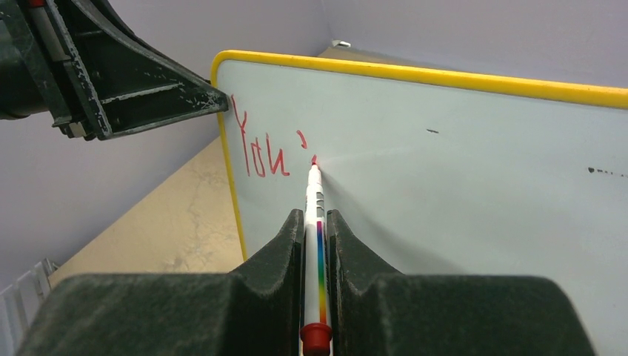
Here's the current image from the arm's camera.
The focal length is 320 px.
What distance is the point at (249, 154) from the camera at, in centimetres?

Approx. 25.7 cm

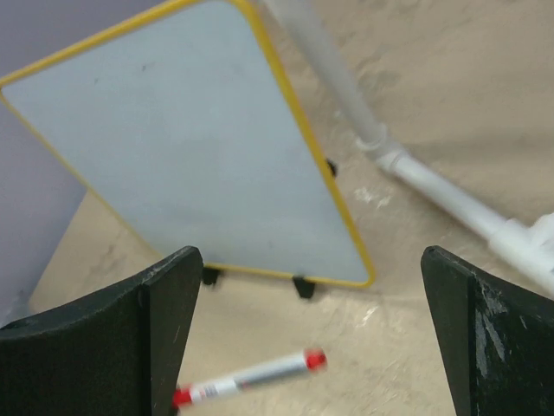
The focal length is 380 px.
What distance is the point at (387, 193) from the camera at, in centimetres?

Approx. 40.7 cm

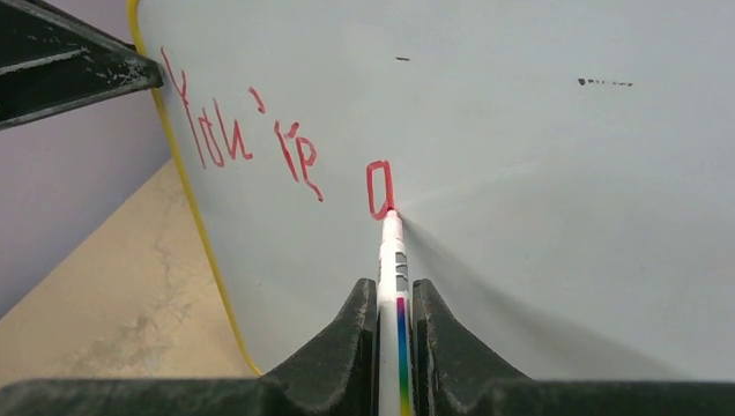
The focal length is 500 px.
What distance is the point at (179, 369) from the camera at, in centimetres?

Approx. 44.5 cm

